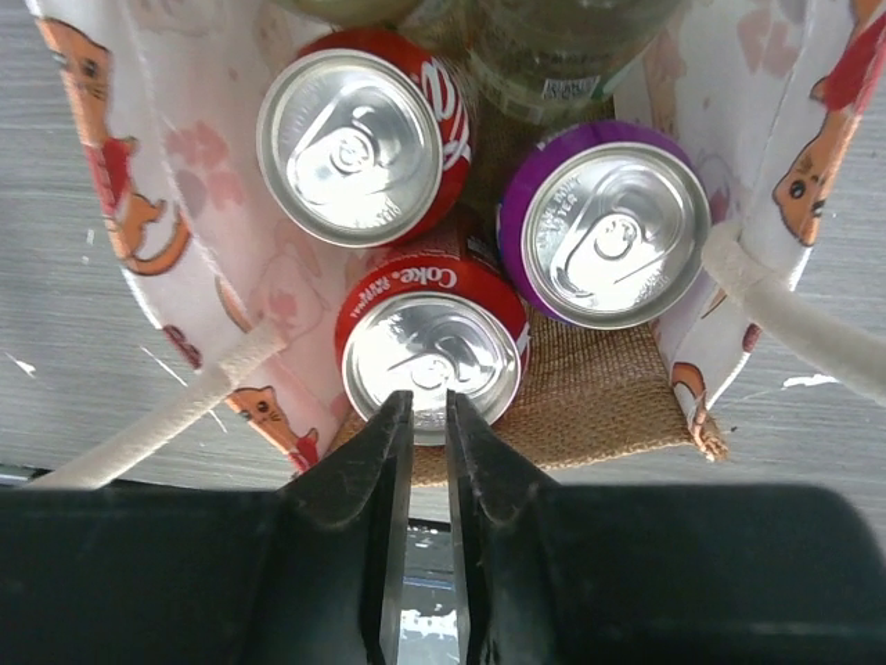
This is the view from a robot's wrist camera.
Q: What is the remaining forward travel for the fingers to reach the purple can at (604, 214)? No need to be exact.
A: About 0.05m
Q: whats the distance to the canvas bag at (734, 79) from the gripper fingers
No need to be exact.
A: About 0.12m
Q: tcp to the glossy metal Coke can at (364, 139) along the approach axis, how far
No need to be exact.
A: About 0.06m
Q: For the purple can at (604, 214), what's the left/right correction for the gripper? No need to be exact.
A: Right by 0.05m
